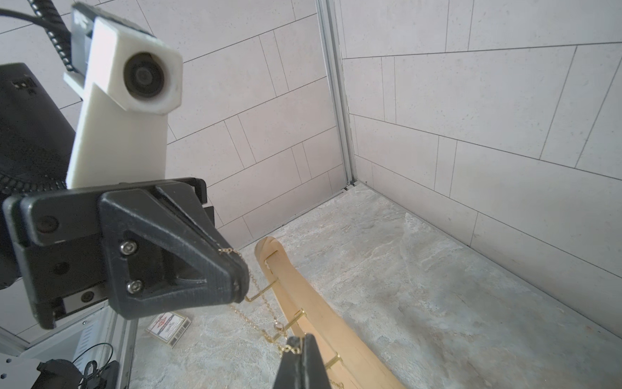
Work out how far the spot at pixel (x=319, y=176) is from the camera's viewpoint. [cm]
79.6 cm, roughly.
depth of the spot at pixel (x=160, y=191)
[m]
I'd estimate 0.146 m.
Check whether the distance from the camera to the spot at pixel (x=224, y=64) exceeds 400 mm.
yes
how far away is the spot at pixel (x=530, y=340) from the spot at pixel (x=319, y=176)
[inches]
Best guess: 23.2 in.
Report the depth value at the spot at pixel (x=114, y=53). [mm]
Close to 107 mm.
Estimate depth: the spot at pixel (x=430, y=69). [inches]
Its depth is about 17.8 in.
